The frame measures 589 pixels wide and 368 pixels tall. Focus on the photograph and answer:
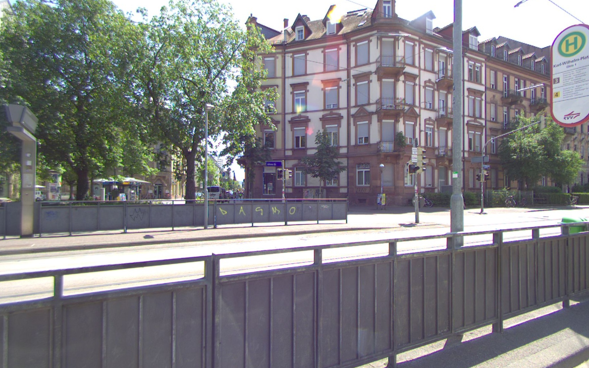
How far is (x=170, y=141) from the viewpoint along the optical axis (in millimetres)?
20899

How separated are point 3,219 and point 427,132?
108 feet

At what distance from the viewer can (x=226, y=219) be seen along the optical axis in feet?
39.1

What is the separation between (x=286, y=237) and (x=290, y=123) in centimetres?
2521

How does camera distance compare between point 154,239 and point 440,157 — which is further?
point 440,157

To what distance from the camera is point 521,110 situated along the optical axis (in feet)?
137

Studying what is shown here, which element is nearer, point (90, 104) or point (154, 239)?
point (154, 239)

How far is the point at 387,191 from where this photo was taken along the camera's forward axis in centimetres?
3021

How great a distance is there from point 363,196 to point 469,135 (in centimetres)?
1502

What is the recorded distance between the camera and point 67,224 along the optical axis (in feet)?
31.3

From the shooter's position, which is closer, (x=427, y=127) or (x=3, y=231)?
(x=3, y=231)

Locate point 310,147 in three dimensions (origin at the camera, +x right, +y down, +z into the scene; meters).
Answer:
(1.62, -3.50, 33.31)

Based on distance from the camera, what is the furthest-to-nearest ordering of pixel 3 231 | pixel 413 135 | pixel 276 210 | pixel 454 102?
1. pixel 413 135
2. pixel 276 210
3. pixel 3 231
4. pixel 454 102

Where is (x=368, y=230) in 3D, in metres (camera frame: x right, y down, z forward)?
(2.65, 1.58, 11.85)

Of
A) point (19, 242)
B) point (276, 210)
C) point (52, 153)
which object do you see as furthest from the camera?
point (52, 153)

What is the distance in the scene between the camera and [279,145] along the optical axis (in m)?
34.3

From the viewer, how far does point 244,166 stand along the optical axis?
35908mm

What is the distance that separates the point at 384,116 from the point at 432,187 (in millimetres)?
8735

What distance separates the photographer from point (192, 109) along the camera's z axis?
21.0 m

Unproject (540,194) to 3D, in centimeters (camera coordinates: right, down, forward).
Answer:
(2611, 109, 3540)

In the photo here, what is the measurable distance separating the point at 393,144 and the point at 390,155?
99 centimetres

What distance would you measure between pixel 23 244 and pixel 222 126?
14.0 metres

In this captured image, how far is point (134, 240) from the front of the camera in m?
8.70
